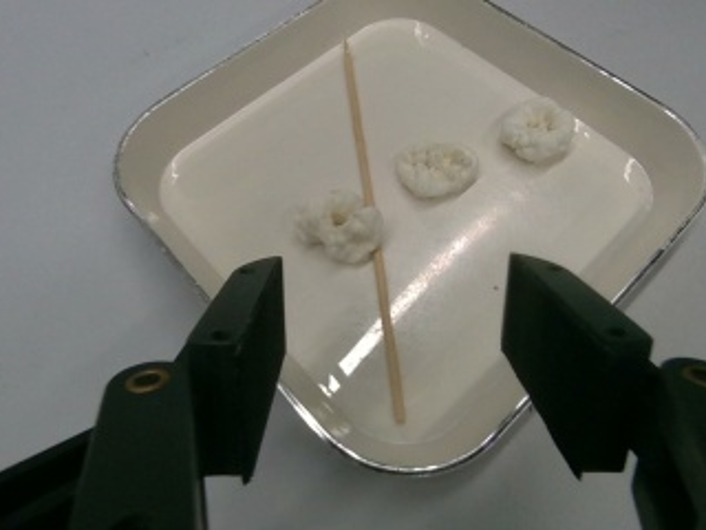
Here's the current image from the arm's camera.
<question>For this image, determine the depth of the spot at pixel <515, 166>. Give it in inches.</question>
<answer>6.6 in.</answer>
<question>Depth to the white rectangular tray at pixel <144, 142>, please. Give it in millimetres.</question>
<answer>162 mm.</answer>
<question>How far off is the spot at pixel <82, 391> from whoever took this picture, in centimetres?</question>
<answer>14.0 cm.</answer>
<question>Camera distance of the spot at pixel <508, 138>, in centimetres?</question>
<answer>16.7 cm.</answer>
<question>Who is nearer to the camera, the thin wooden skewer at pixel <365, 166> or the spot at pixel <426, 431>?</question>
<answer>The spot at pixel <426, 431>.</answer>
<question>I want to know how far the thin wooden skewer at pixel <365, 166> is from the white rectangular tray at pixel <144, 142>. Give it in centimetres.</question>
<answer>7.6 cm.</answer>
